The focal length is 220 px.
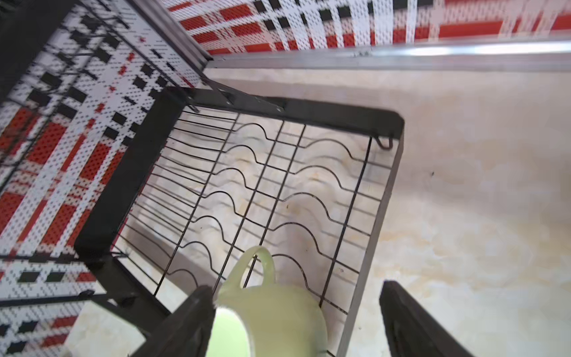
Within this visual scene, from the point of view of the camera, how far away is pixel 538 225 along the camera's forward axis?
0.191 metres

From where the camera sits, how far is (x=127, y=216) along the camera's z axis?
0.423 meters

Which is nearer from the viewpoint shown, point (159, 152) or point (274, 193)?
point (274, 193)

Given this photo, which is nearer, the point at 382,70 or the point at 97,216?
the point at 382,70

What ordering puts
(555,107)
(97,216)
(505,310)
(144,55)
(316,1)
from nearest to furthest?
(505,310), (555,107), (316,1), (97,216), (144,55)

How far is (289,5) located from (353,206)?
32.4cm

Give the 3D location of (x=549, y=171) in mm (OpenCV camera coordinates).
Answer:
(249, -6, 200)

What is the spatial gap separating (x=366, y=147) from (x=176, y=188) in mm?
318

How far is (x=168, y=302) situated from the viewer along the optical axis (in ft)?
1.074

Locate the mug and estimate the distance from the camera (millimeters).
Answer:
[285,325], 165 millimeters

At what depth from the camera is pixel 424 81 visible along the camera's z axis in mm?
281

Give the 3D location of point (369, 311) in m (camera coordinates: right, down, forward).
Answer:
(0.084, 0.123, 0.221)

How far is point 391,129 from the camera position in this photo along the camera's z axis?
0.229m

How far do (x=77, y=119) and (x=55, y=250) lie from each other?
22.8cm

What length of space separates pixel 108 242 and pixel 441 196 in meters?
0.501

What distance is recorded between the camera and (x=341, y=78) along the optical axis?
33.9 cm

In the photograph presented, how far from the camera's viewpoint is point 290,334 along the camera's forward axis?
0.541ft

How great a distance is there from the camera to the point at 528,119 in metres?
0.220
